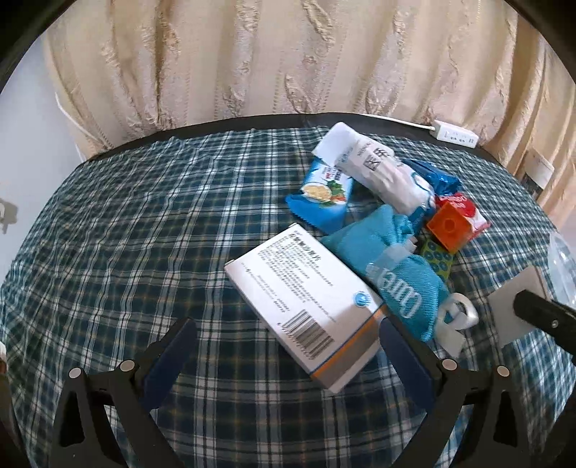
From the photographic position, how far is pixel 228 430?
3.73 inches

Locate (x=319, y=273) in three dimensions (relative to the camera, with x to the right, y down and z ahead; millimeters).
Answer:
(19, 13, 139)

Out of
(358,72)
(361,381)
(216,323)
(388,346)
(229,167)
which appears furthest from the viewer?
(358,72)

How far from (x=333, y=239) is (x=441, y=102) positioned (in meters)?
0.529

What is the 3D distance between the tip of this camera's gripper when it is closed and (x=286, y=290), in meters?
0.013

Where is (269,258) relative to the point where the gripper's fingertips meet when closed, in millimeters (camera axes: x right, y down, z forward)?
(-13, -31, 13)

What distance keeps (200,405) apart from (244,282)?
8.5 cm

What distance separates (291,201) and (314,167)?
0.060 metres

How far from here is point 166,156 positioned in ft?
0.960

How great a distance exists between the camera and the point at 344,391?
112mm

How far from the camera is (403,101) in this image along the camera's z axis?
14.38 inches

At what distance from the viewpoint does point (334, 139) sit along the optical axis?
198 millimetres

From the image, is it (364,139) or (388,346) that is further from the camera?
(364,139)

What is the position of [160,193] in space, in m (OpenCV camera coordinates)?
(-0.158, -0.073, 0.232)

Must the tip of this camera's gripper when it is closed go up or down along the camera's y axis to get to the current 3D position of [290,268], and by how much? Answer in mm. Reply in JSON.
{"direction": "up", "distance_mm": 25}

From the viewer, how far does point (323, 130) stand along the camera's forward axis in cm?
32.8

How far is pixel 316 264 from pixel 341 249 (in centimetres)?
2.1

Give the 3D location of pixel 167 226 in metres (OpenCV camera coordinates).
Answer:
(-0.120, -0.026, 0.194)

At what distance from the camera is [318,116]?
386 mm

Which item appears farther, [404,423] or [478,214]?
[478,214]

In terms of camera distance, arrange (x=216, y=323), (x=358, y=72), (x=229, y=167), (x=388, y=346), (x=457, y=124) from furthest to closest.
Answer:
1. (x=457, y=124)
2. (x=358, y=72)
3. (x=229, y=167)
4. (x=216, y=323)
5. (x=388, y=346)

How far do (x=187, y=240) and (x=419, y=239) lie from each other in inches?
8.53

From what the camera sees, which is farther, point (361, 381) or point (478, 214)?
point (478, 214)

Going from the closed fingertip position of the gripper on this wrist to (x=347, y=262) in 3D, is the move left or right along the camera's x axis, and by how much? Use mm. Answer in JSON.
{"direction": "right", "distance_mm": 39}

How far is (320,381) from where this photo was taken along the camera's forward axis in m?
0.099

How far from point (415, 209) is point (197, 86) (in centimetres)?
42.3

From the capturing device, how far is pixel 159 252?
0.174m
